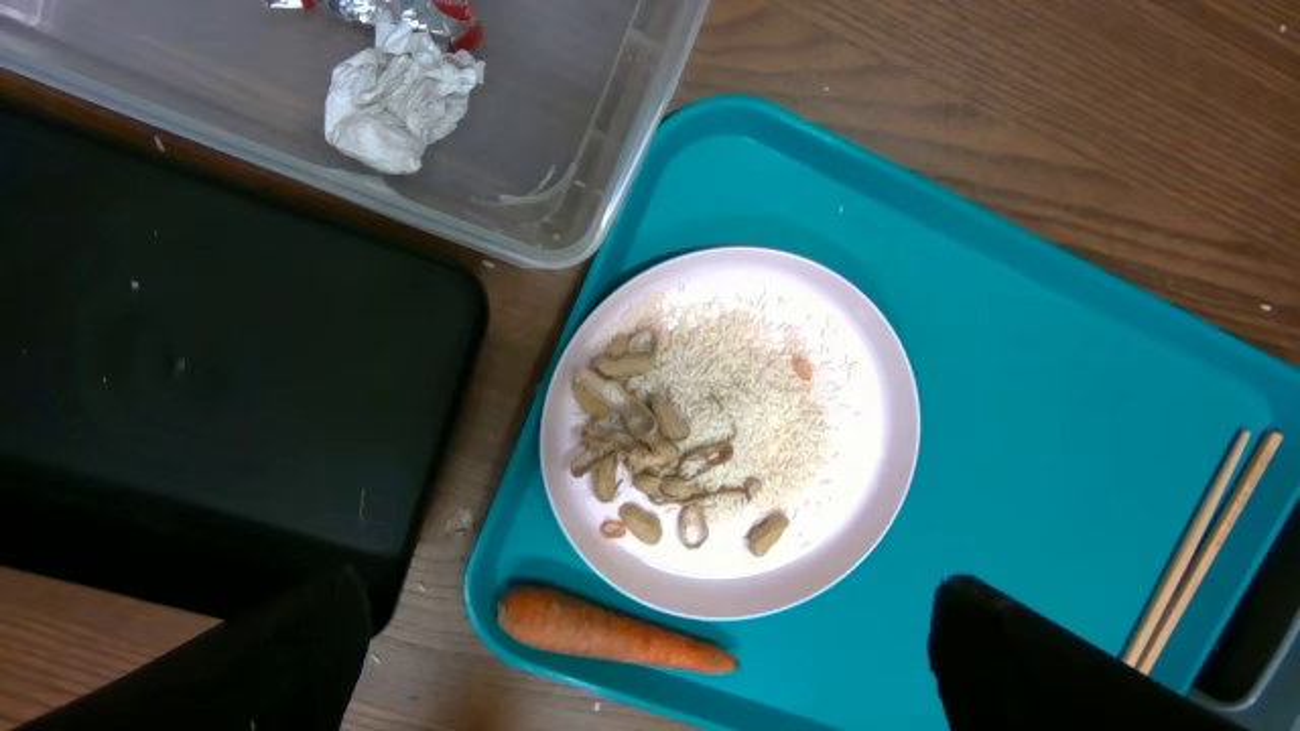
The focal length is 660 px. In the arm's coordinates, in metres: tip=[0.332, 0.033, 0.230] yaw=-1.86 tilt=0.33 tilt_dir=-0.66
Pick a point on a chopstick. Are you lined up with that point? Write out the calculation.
Chopstick: pixel (1171, 579)
Going straight down, the gripper lands at: (592, 366)
Gap right in the image ≈ 0.333 m
Gap up in the image ≈ -0.129 m
Image right, in the arm's axes = (cos(yaw), sin(yaw)) = (cos(-1.86), sin(-1.86)) = (-0.285, -0.958)
Image up, in the arm's axes = (-sin(yaw), cos(yaw)) = (0.958, -0.285)
Move = gap right × image right + gap up × image up = 0.333 × (-0.285, -0.958) + (-0.129) × (0.958, -0.285) = (-0.218, -0.282) m
Goal = tip + move = (0.332, 0.033) + (-0.218, -0.282) = (0.114, -0.249) m
Distance to move = √((-0.218)² + (-0.282)²) = 0.356 m
Lined up (within 0.02 m)? 0.356 ≥ 0.02, so no
